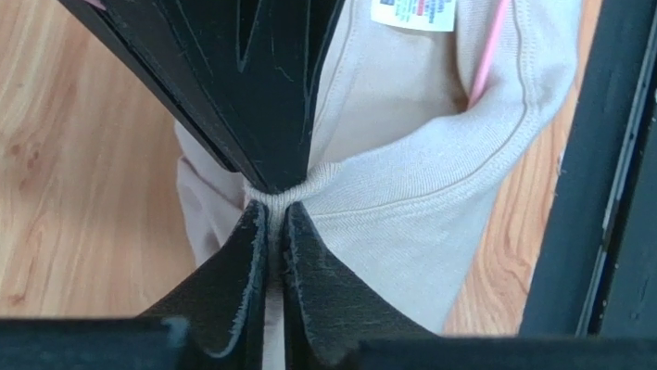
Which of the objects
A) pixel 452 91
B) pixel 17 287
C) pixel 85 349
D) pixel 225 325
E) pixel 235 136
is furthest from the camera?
pixel 17 287

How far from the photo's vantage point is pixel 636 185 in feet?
1.082

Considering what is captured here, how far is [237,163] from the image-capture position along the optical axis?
0.133m

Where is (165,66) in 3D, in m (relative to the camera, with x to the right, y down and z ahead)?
(-0.030, -0.022, 0.108)

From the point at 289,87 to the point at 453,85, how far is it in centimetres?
12.0

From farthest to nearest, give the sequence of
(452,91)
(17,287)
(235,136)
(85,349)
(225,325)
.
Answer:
(17,287)
(452,91)
(235,136)
(225,325)
(85,349)

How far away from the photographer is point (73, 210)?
1.009 feet

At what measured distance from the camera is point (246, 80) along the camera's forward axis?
0.383ft

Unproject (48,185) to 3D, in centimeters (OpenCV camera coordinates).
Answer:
(-14.8, 0.1, 30.6)

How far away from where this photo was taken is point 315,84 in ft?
0.448

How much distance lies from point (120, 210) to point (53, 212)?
36 millimetres

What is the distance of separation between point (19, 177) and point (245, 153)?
0.232 m

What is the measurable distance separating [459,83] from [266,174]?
0.126 metres

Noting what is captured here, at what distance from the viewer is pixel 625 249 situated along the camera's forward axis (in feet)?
1.087

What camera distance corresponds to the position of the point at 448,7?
8.98 inches

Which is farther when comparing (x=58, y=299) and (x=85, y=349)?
(x=58, y=299)

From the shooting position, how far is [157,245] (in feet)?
1.022

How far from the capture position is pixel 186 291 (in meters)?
0.091

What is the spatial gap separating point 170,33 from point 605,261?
29.9 centimetres

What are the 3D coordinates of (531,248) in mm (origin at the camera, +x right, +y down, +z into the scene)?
(105, 32, 327)

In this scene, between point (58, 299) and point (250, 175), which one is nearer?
point (250, 175)

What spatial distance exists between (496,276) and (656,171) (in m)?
0.102
